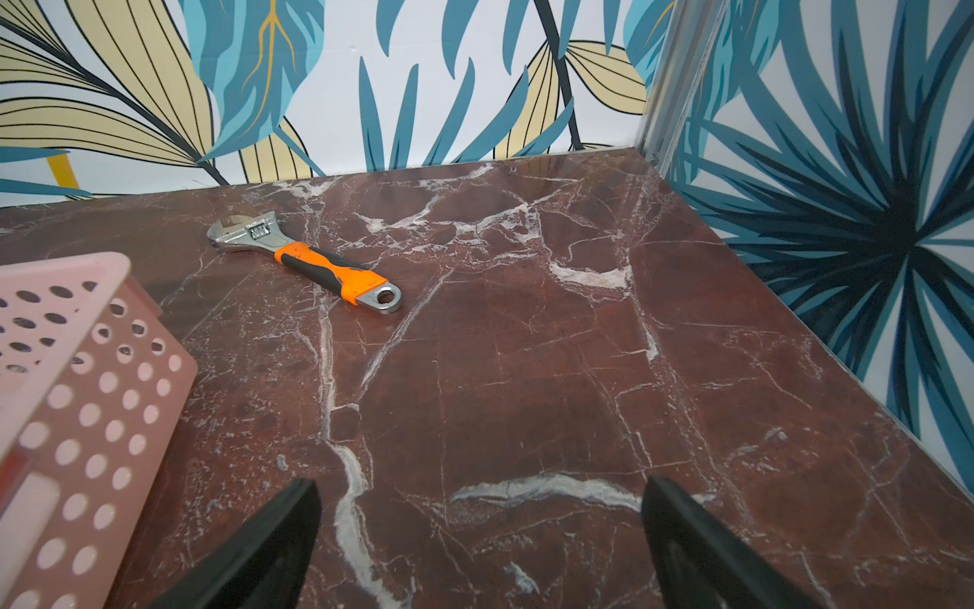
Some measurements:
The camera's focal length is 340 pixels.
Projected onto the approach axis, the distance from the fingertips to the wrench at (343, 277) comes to 172mm.
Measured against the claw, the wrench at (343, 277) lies left.
